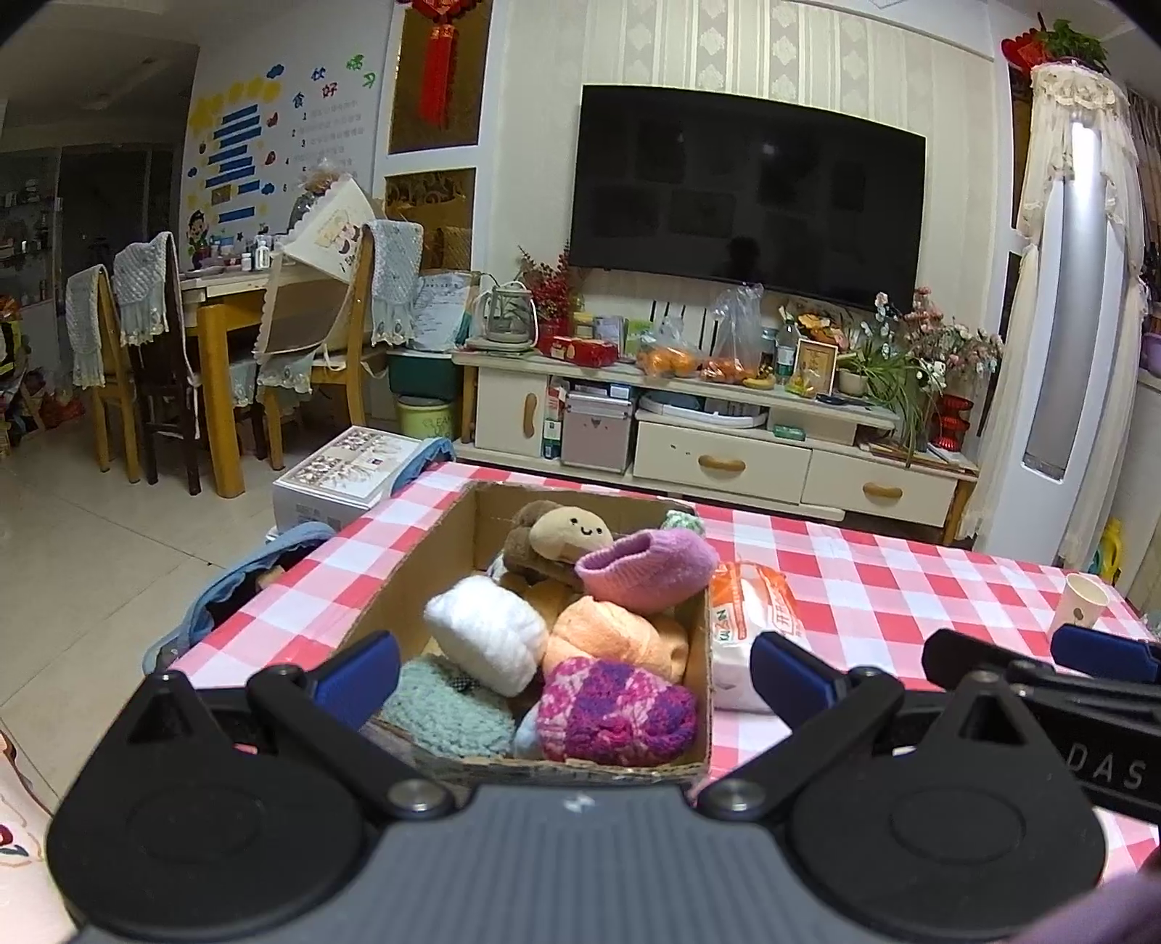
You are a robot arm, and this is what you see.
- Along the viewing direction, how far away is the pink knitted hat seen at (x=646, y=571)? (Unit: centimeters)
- 32 cm
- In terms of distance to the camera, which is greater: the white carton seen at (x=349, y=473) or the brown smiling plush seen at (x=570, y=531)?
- the white carton
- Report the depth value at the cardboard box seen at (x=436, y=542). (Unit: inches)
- 16 in
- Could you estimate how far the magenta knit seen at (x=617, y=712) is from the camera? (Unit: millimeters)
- 254 mm
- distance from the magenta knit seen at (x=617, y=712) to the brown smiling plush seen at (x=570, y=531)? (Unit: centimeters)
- 13 cm
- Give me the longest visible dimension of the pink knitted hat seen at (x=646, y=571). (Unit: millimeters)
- 79 mm
